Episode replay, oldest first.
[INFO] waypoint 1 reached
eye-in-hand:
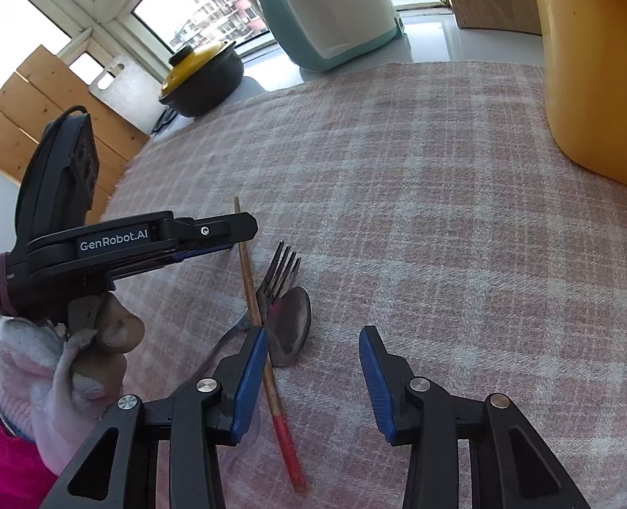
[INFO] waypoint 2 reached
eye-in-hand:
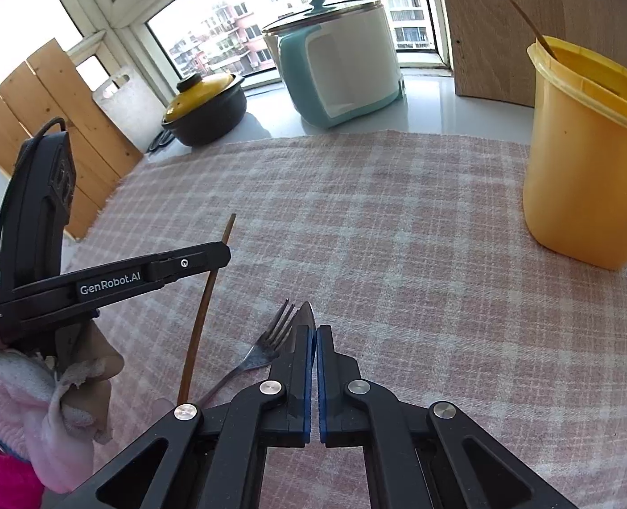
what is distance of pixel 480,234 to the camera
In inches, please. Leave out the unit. 7.5
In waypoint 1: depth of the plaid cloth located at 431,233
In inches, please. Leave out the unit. 5.7
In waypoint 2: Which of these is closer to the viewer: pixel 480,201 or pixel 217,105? pixel 480,201
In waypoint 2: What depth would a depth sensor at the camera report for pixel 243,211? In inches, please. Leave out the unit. 11.6
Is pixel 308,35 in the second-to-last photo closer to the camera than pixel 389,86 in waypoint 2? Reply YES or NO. YES.
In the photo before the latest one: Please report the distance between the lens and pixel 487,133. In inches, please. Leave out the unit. 6.0
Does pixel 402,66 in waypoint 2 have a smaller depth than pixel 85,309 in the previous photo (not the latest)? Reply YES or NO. NO.
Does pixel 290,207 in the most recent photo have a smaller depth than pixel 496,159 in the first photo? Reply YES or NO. NO.
